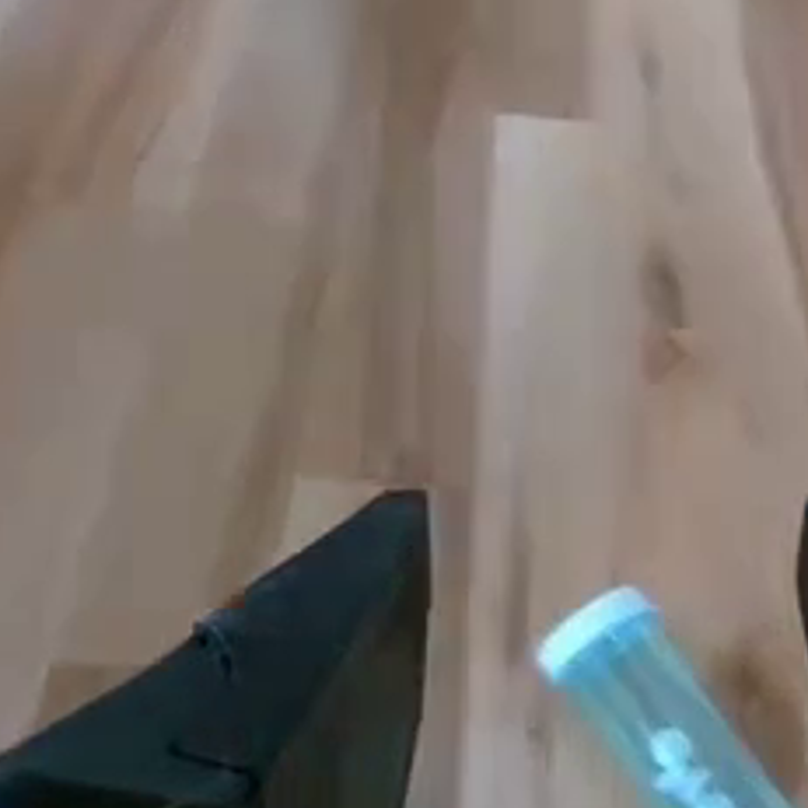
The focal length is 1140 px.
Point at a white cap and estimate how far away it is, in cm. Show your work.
Location: (620, 603)
Endpoints: (541, 663), (642, 594)
Apparent span = √((642 - 541)² + (663 - 594)²) = 122 px
Physical span ≈ 2.5 cm
Distance = focal length × physical span / apparent span = 1140 × 2.5 / 122 = 23.4 cm
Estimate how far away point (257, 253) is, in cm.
31.7
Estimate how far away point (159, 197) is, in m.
0.328
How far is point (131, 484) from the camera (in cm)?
26.6
